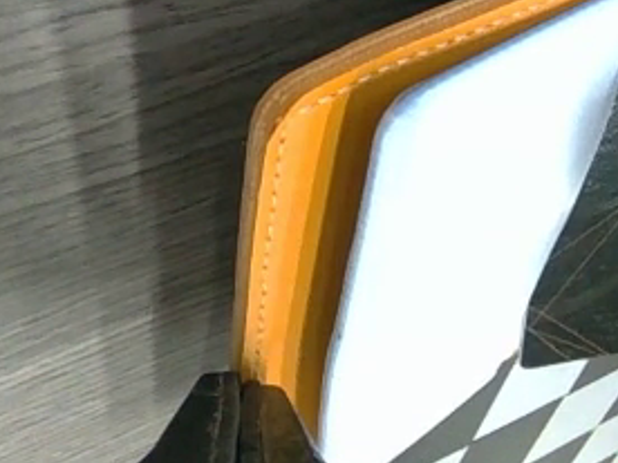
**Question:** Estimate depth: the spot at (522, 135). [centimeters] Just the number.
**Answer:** 13.8

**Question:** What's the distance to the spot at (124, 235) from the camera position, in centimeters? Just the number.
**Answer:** 14.8

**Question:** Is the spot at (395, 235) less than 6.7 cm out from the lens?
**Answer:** No

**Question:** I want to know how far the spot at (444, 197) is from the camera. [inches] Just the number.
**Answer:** 5.3

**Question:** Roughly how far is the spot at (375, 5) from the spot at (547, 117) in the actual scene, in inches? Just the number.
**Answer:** 1.2

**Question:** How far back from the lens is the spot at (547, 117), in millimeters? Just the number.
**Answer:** 139

